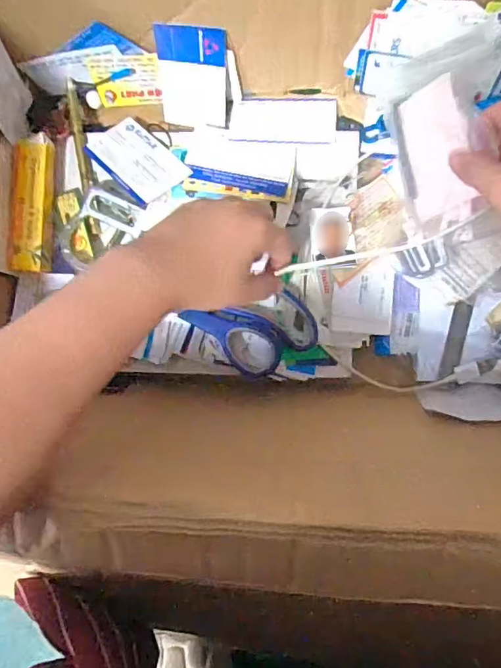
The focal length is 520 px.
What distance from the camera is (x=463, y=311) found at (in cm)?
42.6

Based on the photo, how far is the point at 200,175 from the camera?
43.0 centimetres

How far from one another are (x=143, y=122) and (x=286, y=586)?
39.0 cm

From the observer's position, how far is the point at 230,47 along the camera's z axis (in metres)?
0.411

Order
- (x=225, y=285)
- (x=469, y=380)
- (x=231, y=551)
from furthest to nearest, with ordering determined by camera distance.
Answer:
(x=469, y=380), (x=225, y=285), (x=231, y=551)

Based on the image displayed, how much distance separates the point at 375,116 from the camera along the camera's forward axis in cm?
44.2

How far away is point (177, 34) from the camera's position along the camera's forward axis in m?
0.402

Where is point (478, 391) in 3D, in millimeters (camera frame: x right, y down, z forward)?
(183, 46, 420)

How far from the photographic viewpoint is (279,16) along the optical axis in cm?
38.2

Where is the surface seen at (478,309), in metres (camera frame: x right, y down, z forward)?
(0.190, -0.020, 0.433)

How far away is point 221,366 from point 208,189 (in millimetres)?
145

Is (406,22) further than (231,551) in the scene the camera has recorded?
Yes

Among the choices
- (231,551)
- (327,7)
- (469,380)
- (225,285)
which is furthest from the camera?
(469,380)

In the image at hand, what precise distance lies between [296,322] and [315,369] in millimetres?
43

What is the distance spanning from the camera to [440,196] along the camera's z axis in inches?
13.78

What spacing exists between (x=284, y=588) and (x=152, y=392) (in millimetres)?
208

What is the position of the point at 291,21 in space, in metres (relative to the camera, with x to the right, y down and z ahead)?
(0.030, -0.231, 0.386)

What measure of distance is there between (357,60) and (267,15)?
0.081 metres

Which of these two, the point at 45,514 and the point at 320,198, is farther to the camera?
the point at 320,198

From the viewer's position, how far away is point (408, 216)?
385mm

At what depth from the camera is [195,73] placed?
428 millimetres

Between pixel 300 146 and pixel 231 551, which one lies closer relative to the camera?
pixel 231 551

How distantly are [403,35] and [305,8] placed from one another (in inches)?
2.92
